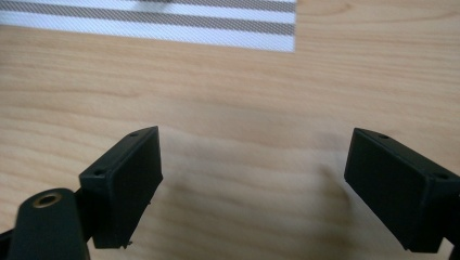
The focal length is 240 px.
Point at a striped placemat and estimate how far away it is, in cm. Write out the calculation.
Position in the image: (250, 24)
Edge pixels: (25, 26), (294, 26)
Size in the image = 294 − 25 = 269 px
Actual size ≈ 18.8 cm
Distance from the camera = focal length × actual size ÷ size in the image = 240 × 18.8 ÷ 269 = 16.8 cm
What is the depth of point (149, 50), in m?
0.150
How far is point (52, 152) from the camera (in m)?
0.120
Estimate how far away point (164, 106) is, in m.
0.130
